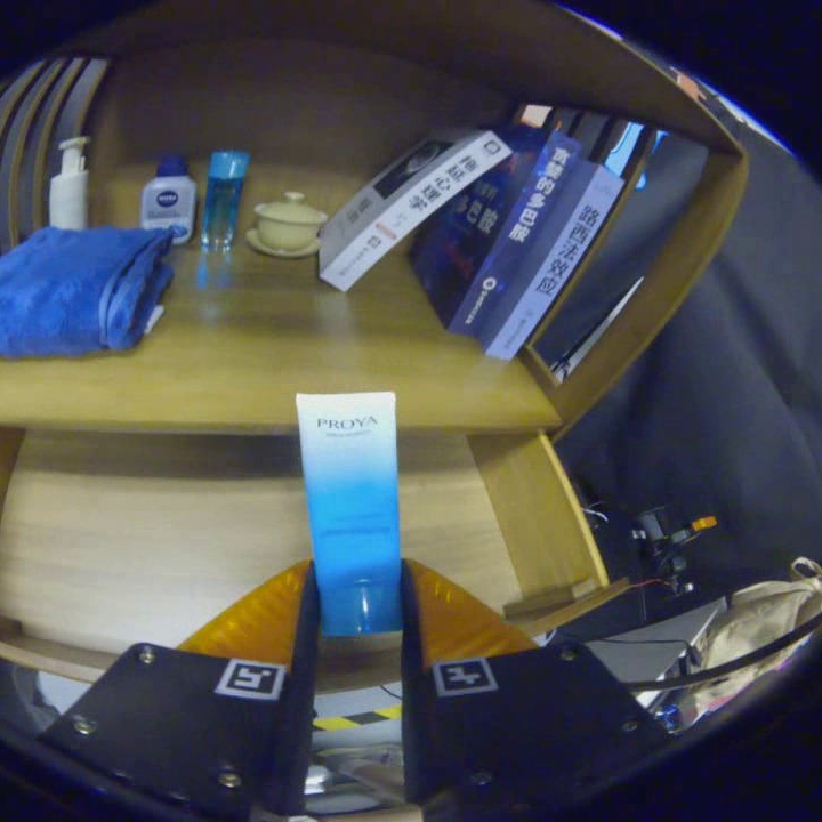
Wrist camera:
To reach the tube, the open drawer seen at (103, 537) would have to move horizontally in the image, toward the right.
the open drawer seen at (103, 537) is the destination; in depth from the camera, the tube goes farther
